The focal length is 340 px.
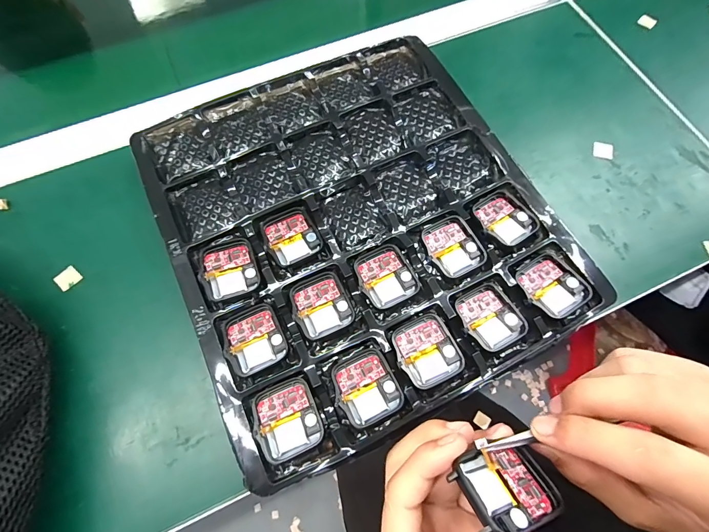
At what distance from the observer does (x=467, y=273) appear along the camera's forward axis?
0.24m

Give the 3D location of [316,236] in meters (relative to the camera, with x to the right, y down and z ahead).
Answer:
(-0.027, -0.021, 0.250)

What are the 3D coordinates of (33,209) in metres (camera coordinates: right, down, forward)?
(-0.268, -0.047, 0.286)

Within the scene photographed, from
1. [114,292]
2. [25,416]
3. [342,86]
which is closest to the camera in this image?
[25,416]

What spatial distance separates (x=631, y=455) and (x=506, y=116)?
284 mm

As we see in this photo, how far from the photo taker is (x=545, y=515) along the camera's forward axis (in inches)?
5.95

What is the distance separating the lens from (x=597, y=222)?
283 millimetres

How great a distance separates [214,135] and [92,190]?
115 mm

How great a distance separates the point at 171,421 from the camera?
0.23m

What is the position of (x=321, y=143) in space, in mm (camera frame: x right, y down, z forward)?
(-27, -100, 280)

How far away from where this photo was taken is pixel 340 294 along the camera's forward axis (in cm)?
23.8

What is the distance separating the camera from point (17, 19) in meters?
0.71

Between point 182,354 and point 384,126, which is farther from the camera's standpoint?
point 384,126

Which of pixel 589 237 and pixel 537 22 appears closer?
pixel 589 237

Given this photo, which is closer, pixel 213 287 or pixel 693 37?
pixel 213 287

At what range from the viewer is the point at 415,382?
0.709ft

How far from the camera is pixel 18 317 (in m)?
0.22

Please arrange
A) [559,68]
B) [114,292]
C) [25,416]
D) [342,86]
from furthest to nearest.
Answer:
[559,68], [342,86], [114,292], [25,416]

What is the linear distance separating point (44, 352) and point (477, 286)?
0.30m

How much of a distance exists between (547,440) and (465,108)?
245 millimetres

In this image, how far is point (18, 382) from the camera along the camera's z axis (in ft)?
0.68

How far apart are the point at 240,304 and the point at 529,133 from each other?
0.29 meters

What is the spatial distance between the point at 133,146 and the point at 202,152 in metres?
0.05
